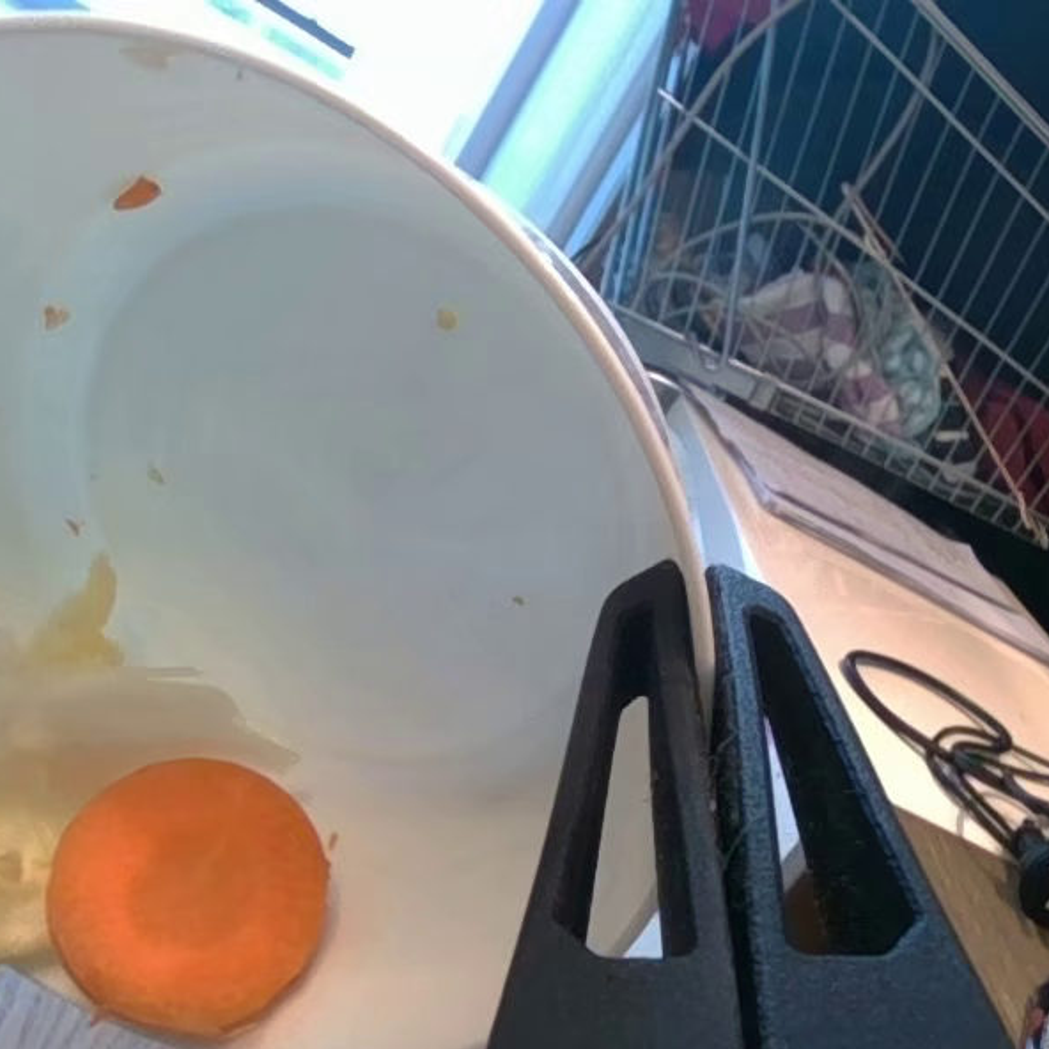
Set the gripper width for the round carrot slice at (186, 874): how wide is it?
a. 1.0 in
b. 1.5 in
b

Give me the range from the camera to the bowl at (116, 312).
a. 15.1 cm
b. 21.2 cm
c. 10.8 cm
a

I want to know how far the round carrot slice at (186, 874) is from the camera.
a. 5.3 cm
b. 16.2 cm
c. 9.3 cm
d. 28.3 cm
b

